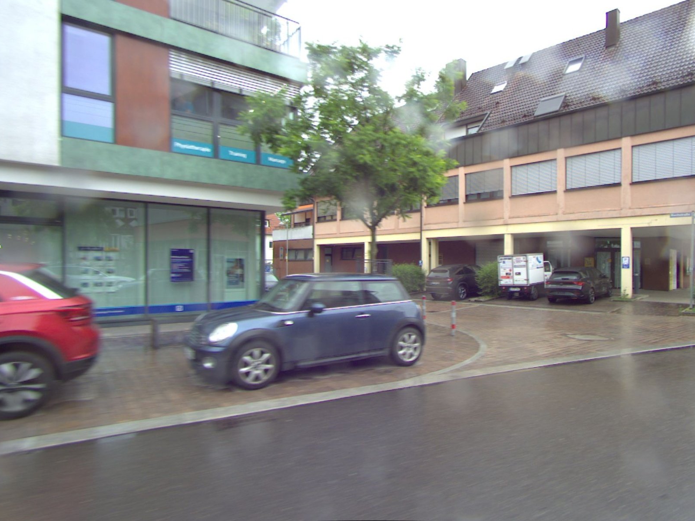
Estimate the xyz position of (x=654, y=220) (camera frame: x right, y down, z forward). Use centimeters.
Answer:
(1271, -158, 1696)

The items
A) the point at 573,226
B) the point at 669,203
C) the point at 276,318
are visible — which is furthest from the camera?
the point at 573,226

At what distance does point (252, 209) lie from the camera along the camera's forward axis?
43.9 feet

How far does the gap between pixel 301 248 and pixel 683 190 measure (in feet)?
90.2

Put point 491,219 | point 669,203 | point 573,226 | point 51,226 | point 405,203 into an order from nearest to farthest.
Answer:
point 405,203 → point 51,226 → point 669,203 → point 573,226 → point 491,219

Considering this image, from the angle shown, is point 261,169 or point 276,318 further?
point 261,169

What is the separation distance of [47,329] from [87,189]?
625 cm

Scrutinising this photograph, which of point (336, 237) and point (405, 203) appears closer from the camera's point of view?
point (405, 203)

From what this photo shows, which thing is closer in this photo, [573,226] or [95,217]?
[95,217]

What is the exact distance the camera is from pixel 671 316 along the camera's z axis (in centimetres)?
1264

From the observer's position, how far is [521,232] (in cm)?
2439

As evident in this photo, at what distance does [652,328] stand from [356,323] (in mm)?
8627

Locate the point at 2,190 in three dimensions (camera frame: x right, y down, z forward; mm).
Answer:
(-7397, -1442, 9713)

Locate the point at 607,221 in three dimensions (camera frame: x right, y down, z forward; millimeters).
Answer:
(11518, -1656, 18260)

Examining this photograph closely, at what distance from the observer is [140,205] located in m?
11.3

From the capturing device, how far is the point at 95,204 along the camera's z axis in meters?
10.9

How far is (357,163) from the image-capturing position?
868cm

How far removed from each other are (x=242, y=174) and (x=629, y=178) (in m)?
16.2

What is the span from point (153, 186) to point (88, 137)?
1.50 metres

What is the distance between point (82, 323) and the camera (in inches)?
196

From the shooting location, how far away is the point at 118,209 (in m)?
11.2

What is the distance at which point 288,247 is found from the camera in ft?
126

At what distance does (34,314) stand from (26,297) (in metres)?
0.19
